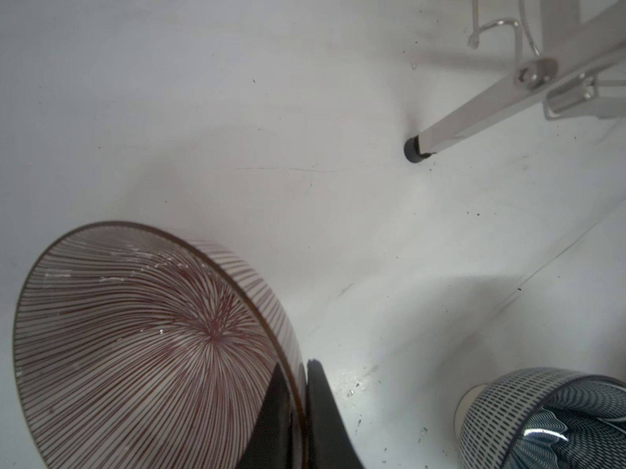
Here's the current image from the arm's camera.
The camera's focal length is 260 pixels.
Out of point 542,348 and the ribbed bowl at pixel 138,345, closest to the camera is the ribbed bowl at pixel 138,345.
